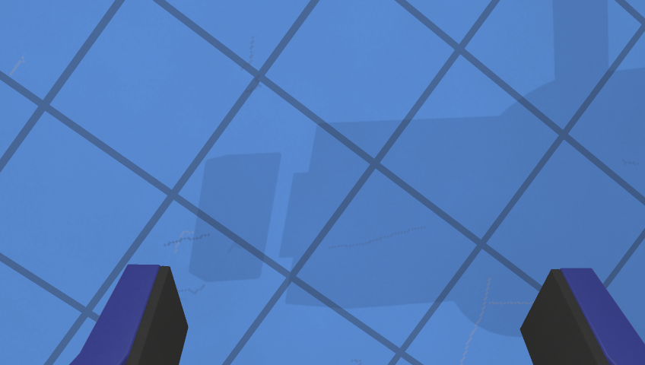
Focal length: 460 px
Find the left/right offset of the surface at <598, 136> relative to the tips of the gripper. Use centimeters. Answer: 7.7 centimeters to the right.
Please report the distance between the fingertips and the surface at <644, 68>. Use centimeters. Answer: 11.6 centimeters.
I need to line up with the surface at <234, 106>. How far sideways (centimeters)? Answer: 3.3 centimeters to the left.
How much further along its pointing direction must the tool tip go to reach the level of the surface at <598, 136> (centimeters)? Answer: 5.2 centimeters.
